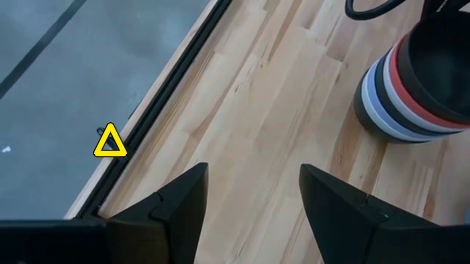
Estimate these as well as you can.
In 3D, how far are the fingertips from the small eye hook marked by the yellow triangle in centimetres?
~36.7 cm
